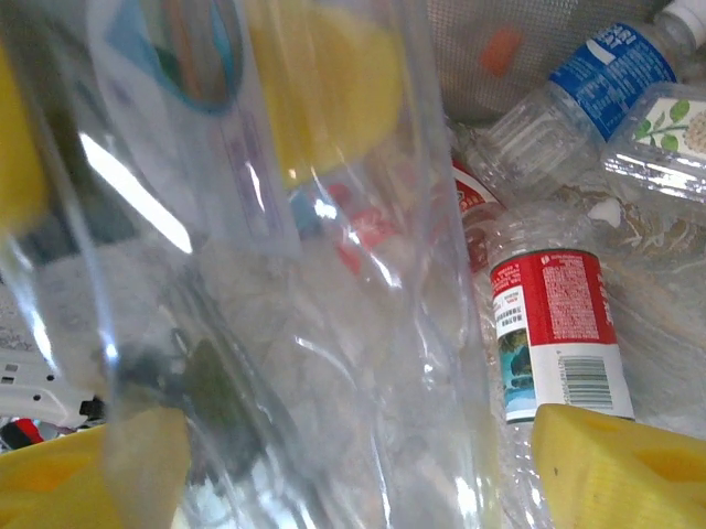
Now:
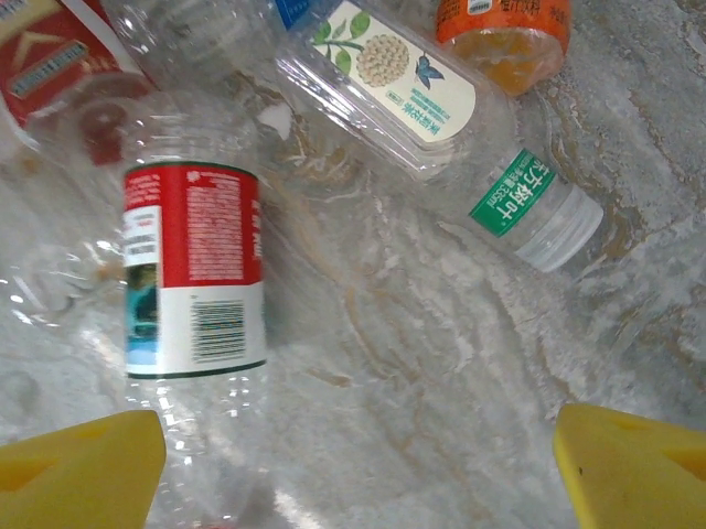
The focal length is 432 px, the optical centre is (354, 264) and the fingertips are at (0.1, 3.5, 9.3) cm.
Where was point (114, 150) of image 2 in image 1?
[480, 260]
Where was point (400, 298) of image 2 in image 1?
out of view
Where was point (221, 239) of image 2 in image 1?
[575, 306]
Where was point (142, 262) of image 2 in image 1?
[514, 329]
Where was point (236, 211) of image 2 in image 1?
[584, 282]
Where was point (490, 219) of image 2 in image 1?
out of view
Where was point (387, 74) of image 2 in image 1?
out of view
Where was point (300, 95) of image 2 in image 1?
[630, 182]
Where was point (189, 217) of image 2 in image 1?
[546, 290]
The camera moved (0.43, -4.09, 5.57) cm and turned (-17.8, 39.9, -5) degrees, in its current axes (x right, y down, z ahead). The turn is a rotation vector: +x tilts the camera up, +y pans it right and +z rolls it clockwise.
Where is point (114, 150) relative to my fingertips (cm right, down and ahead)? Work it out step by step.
Same point in image 1: (480, 260)
Lens distortion: small
Without the rotation = (480, 260) rotated by (17.8, -39.9, 5) degrees = (168, 109)
Shift in x = 168 - 114 = 54 px
Pixels from centre = 168 - 354 = -186 px
Depth = (focal length × move right - pixels from centre × move ahead) / shift = (432 × 0.43 - (-186) × 5.57) / 54 = (185.76 - (-1036.02)) / 54 = 1221.78 / 54 = 22.6 cm
Right of the camera ≈ -12.7 cm
Down from the camera ≈ -6.0 cm
From the fingertips = (right, down, depth) - fingertips = (-12.7, -6.0, 22.6) - (0.1, 3.5, 9.3) = (-12.8, -9.5, 13.3) cm
Would the fingertips close on that exact spot? no
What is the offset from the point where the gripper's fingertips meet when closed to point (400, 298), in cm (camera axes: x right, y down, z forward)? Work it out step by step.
Same point in image 1: out of view, so can't triangulate
Estimated depth ≈ 23.4 cm
Right of the camera = (x - centre x) × depth / focal length = (400 - 354) × 23.4 / 432 = 2.5 cm
Down from the camera = (y - centre y) × depth / focal length = (298 - 264) × 23.4 / 432 = 1.8 cm
From the fingertips = (right, down, depth) - fingertips = (2.5, 1.8, 23.4) - (0.1, 3.5, 9.3) = (2.4, -1.7, 14.1) cm
Would the fingertips close on that exact spot? no
